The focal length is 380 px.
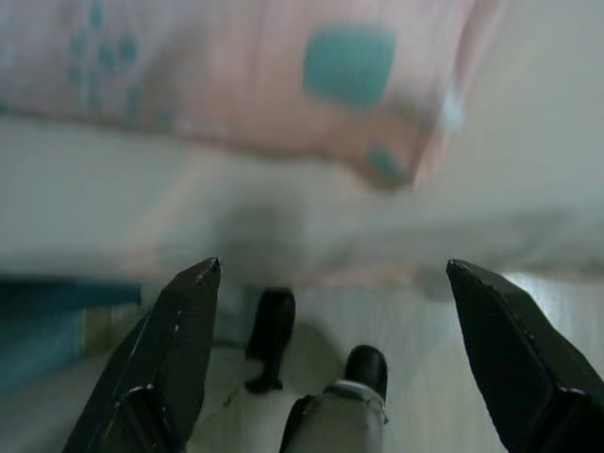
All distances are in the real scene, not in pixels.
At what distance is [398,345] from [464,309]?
593mm

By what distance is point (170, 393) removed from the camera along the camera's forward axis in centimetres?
7.3

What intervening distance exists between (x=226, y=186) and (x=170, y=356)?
19.7cm

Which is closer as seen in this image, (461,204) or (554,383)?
(554,383)

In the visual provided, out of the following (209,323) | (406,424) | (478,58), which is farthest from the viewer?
(406,424)

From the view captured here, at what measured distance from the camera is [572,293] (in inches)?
23.76

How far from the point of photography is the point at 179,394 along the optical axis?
0.077 meters

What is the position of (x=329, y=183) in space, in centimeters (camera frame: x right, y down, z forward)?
(1.7, -2.4, 23.8)

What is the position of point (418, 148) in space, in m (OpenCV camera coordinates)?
(0.067, -0.042, 0.219)

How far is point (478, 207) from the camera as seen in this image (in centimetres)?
22.9

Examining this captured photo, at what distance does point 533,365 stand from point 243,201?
8.25 inches

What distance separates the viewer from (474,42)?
8.56 inches

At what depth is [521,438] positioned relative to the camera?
0.249 ft

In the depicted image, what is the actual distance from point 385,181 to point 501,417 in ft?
0.524

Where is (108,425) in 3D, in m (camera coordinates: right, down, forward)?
(-0.031, 0.033, 0.062)

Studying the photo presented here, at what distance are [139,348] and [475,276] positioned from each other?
0.079 meters

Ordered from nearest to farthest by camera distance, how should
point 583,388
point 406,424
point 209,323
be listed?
point 583,388
point 209,323
point 406,424

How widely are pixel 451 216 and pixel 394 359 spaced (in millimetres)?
488

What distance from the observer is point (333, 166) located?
233 mm

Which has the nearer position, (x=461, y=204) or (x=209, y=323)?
(x=209, y=323)

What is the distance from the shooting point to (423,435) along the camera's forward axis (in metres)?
0.643

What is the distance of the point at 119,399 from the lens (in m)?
0.065

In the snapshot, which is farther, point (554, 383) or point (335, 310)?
point (335, 310)
